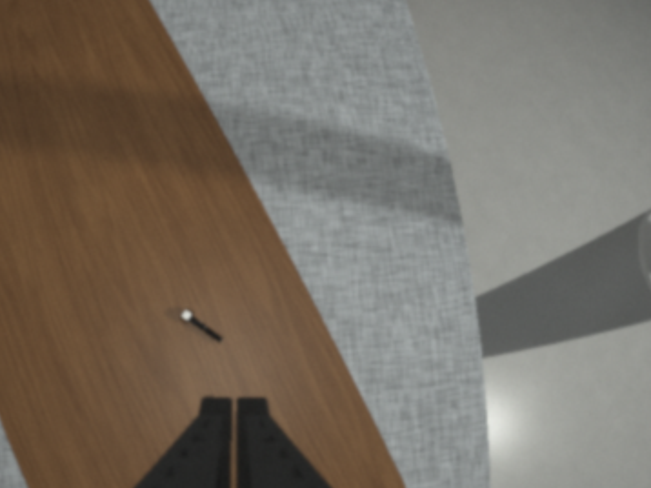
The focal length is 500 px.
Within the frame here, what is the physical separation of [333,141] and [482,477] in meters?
0.252

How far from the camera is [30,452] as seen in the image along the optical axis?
0.254 m

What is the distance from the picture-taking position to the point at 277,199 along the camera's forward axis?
1.085ft

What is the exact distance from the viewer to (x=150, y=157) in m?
0.324

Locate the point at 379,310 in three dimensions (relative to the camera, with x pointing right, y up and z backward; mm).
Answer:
(35, -42, -320)

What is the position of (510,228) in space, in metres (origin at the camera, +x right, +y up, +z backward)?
(0.466, 0.039, -1.211)

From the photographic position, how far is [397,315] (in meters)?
0.321

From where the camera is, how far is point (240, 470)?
0.097 m

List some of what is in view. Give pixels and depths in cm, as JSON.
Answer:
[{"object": "bolt", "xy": [199, 325], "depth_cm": 29.2}]

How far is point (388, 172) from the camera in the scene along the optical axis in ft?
1.150

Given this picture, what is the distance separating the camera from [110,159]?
31.9cm

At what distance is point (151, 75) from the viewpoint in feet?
1.126
